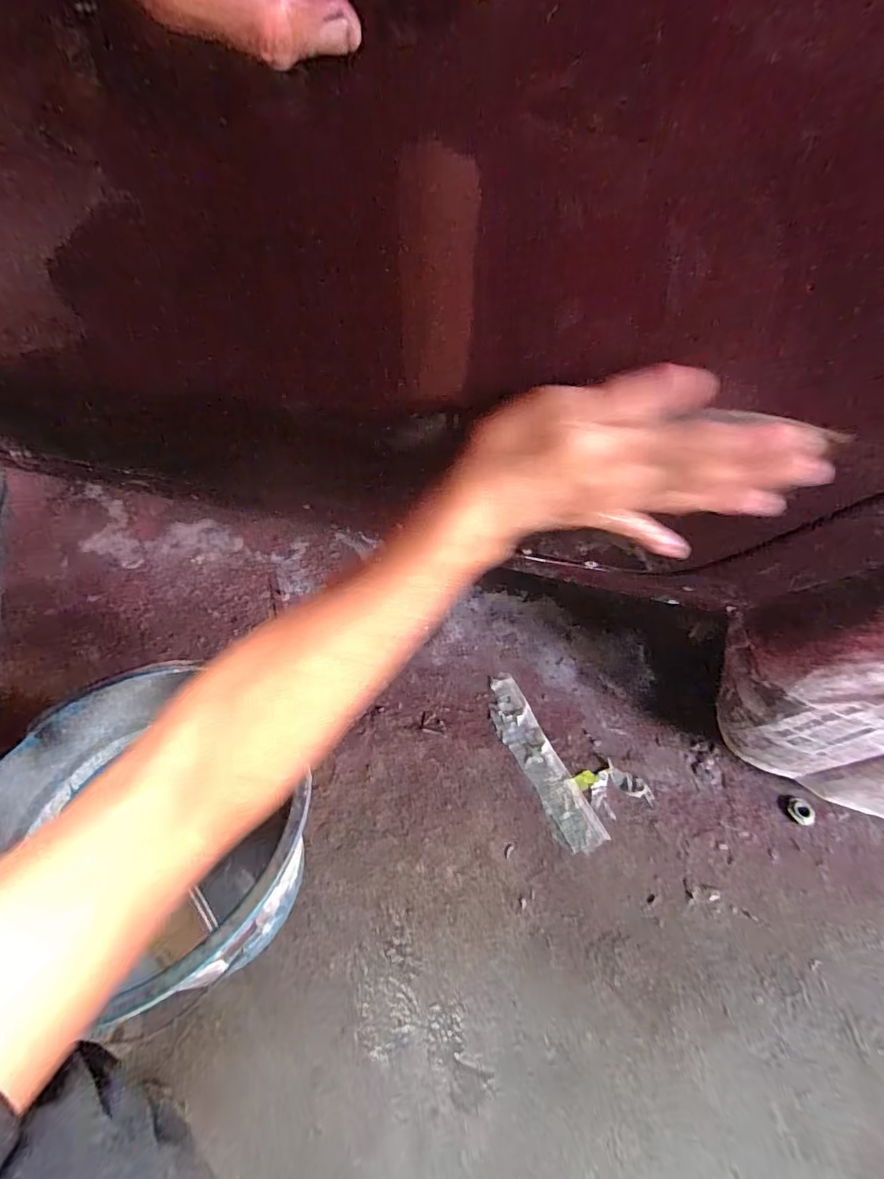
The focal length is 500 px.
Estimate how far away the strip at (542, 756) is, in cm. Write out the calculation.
Edges: (489, 681), (593, 851)
Real size ≈ 27.6 cm
Size in pixels = sqrt((593 - 489)^2 + (851 - 681)^2) = 199 px
Distance from the camera = focal length * real size / size in pixels = 500 * 27.6 / 199 = 69.3 cm
